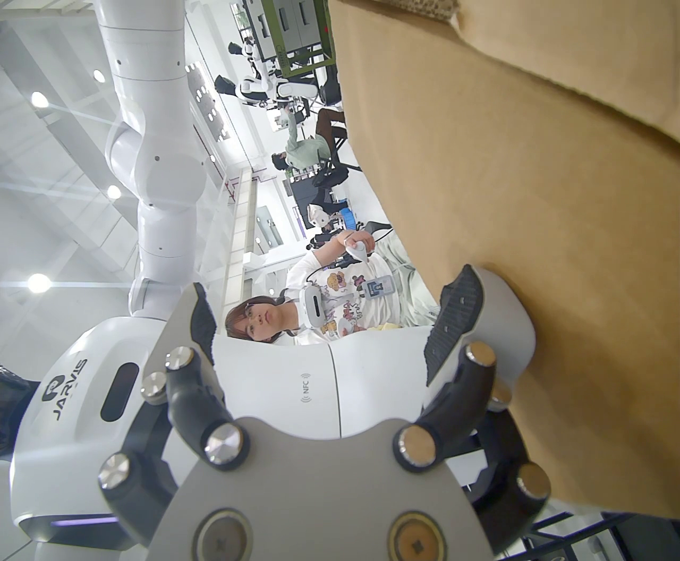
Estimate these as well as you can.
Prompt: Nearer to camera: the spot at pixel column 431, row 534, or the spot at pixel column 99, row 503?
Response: The spot at pixel column 431, row 534

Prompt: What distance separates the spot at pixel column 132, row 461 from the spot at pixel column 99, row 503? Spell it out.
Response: Thirty-one centimetres

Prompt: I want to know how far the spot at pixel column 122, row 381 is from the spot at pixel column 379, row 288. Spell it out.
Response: Seventy-three centimetres

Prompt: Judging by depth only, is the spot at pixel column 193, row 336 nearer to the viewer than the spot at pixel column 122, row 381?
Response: Yep

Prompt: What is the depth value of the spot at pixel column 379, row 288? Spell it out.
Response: Eighty-nine centimetres

